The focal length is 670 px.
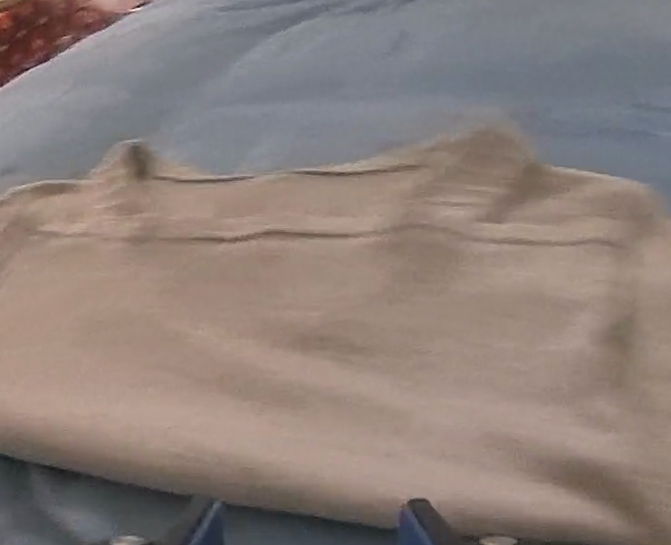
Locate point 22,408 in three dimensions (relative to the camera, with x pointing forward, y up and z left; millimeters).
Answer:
(281, -60, 144)

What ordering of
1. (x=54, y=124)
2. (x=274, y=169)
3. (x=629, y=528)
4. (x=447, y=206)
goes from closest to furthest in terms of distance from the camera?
(x=629, y=528), (x=447, y=206), (x=274, y=169), (x=54, y=124)

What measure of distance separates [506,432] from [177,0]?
0.803m

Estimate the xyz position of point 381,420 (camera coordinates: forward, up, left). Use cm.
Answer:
(24.8, -5.5, -1.7)

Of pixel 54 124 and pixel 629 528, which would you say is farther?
pixel 54 124

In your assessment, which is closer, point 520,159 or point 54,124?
point 520,159

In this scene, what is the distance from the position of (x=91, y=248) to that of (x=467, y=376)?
9.44 inches

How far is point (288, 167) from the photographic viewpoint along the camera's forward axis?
0.417 m

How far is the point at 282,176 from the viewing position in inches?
15.92

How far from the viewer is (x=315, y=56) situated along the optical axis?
60.9cm

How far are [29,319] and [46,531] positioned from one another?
0.138 m

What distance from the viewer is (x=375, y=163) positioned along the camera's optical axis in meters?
0.392

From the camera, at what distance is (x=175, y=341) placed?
1.010 feet

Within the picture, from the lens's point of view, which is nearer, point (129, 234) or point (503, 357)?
point (503, 357)

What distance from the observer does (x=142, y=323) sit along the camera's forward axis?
321 mm

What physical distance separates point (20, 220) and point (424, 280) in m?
0.280

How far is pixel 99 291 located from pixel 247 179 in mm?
118

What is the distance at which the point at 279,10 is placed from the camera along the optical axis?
2.521 ft

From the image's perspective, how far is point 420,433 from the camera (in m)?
0.239

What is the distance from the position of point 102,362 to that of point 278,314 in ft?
0.284

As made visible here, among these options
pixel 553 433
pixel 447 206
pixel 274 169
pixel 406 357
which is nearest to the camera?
pixel 553 433

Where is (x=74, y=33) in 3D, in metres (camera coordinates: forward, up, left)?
(1.572, 0.635, 0.661)

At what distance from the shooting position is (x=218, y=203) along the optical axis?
0.397m
